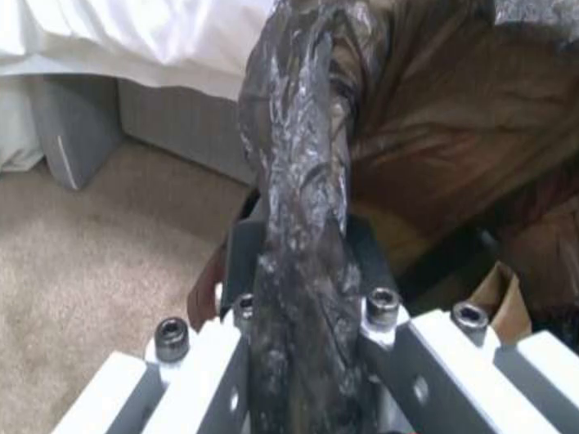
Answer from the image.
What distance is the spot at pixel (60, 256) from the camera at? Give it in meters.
0.613
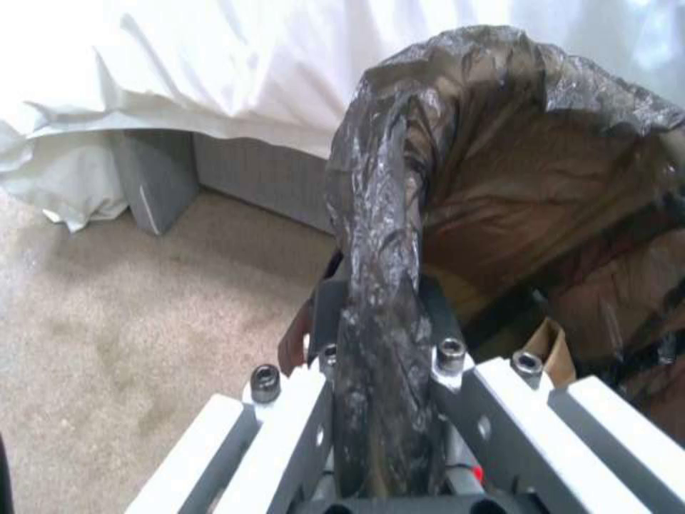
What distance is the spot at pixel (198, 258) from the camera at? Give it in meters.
0.679
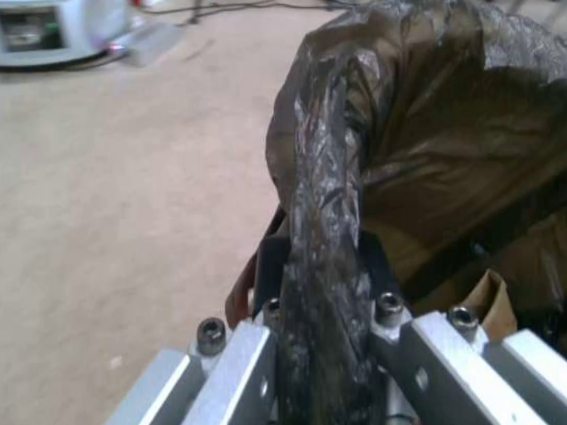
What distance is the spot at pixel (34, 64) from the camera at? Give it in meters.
1.035
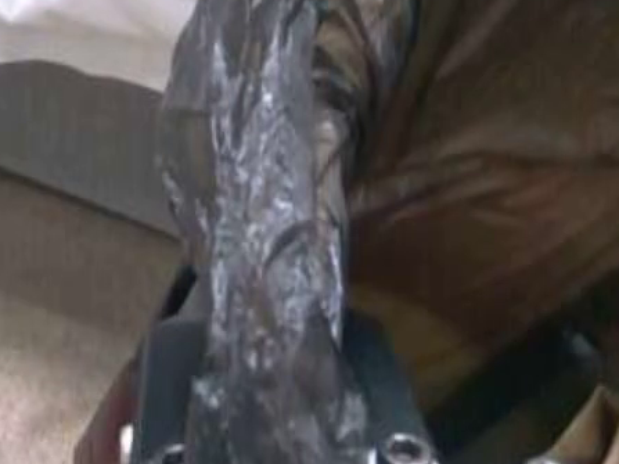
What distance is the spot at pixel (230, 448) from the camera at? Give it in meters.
0.099
